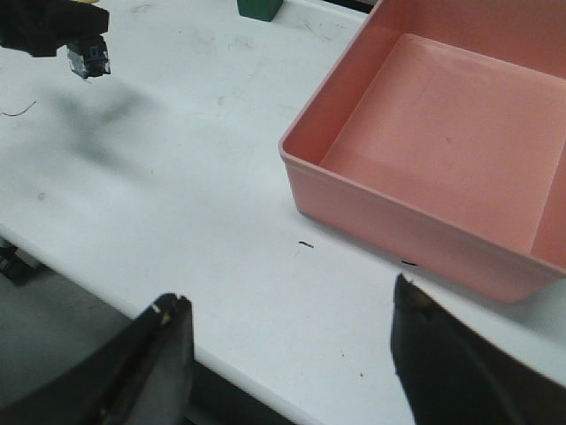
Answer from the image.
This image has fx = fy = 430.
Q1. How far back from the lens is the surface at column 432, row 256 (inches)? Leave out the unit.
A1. 14.6

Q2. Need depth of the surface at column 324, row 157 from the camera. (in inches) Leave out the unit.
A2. 18.6

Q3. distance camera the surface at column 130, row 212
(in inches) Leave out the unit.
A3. 17.9

